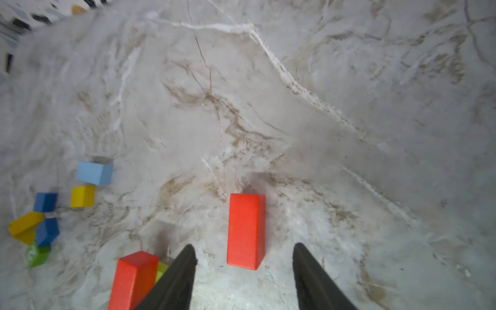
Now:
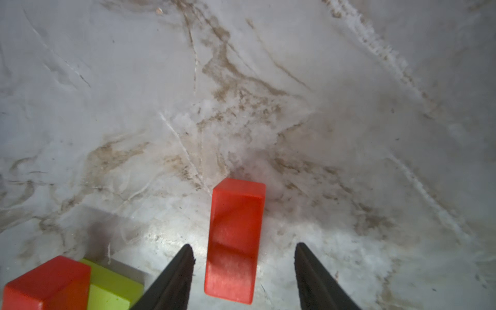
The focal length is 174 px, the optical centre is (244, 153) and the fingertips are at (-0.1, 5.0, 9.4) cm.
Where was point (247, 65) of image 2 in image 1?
[249, 125]
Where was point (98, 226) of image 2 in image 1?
[162, 234]
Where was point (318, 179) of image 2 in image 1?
[299, 188]
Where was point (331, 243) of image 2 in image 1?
[315, 234]
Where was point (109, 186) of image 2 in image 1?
[171, 205]
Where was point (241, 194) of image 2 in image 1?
[246, 201]
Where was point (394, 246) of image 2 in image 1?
[361, 233]
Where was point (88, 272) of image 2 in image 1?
[157, 260]
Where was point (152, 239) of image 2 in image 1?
[196, 240]
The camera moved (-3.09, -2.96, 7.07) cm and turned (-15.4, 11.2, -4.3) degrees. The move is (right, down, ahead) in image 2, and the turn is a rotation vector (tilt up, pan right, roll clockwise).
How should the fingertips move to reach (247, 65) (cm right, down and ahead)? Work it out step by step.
Match in image 1: (249, 125)
Lens distortion: small
With the camera's turn undone = (249, 125) rotated by (15.4, -11.2, 4.3) degrees = (218, 72)
Shift in x = 218 - 247 = -29 px
Pixels from centre = 218 - 244 = -26 px
Depth = (focal length × move right - pixels from centre × move ahead) / shift = (174 × (-3.09) - (-26) × 7.07) / (-29) = (-537.66 - (-183.82)) / (-29) = -353.84 / (-29) = 12.2 cm
Right of the camera ≈ 0.2 cm
Down from the camera ≈ -5.8 cm
Offset = (right, down, depth) - fingertips = (0.2, -5.8, 12.2) - (-0.1, 5.0, 9.4) = (0.3, -10.8, 2.8) cm
If I closed now, would that point be between the fingertips? no
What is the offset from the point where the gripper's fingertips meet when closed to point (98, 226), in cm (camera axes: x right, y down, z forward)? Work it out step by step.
Match in image 1: (162, 234)
Lens distortion: small, but non-square pixels can throw off triangulation
Depth ≈ 14.5 cm
Right of the camera ≈ -12.2 cm
Down from the camera ≈ 5.7 cm
Offset = (right, down, depth) - fingertips = (-12.2, 5.7, 14.5) - (-0.1, 5.0, 9.4) = (-12.1, 0.7, 5.1) cm
If I closed now, would that point be between the fingertips? no
